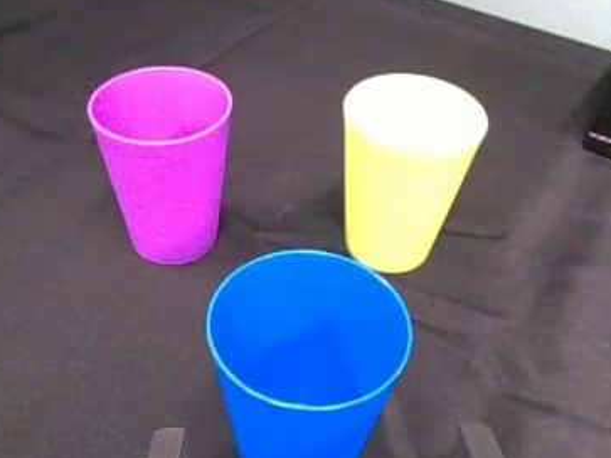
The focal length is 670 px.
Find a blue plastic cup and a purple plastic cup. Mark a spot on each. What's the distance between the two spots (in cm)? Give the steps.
Blue plastic cup: pixel (307, 379), depth ≈ 26.8 cm
Purple plastic cup: pixel (164, 164), depth ≈ 27.9 cm
Offset in the image plane ≈ 10.7 cm
Depth offset = 27.9 − 26.8 = 1.1 cm
Distance = √(offset in the image plane² + depth offset²) = √(10.7² + 1.1²) = 10.8 cm
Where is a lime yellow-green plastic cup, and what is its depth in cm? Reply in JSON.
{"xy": [411, 170], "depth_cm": 27.9}
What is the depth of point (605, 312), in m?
0.32
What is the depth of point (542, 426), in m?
0.27
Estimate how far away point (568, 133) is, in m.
0.43
